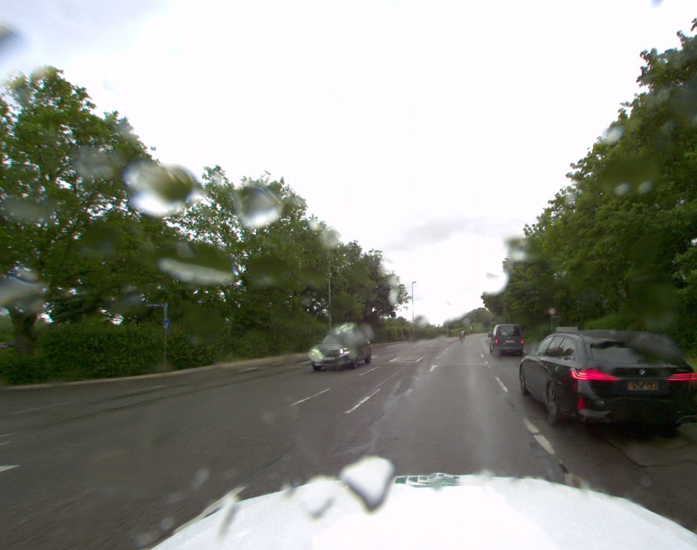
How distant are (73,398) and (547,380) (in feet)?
42.8

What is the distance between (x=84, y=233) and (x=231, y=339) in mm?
8936

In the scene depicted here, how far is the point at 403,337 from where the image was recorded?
64.1 m

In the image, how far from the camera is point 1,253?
20.3 meters

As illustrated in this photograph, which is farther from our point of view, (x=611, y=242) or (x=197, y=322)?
(x=197, y=322)

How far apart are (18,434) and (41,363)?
50.9 feet

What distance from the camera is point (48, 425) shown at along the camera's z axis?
8.10 m

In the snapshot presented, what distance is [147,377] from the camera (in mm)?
19376

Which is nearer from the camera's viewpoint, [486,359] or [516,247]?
[486,359]

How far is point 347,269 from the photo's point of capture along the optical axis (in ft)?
137

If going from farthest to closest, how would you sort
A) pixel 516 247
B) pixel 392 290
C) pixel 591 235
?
pixel 392 290 → pixel 516 247 → pixel 591 235

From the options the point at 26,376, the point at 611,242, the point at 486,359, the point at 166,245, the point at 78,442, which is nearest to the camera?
the point at 78,442

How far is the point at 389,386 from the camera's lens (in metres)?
10.6

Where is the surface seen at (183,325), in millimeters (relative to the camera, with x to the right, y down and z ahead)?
(-8715, 2865, 23448)

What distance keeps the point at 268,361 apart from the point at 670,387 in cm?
2059

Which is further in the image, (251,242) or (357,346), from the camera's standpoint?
(251,242)

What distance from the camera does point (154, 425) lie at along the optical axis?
7231mm

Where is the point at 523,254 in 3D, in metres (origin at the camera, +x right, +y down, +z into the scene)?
(16.91, -2.08, 36.41)

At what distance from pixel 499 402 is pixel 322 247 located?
23.5 metres

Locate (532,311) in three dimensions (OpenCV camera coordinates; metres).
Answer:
(17.66, 3.28, 35.43)

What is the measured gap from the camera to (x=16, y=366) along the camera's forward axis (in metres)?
20.4

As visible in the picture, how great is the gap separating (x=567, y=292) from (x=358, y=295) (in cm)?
2025

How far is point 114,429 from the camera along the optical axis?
7.21m
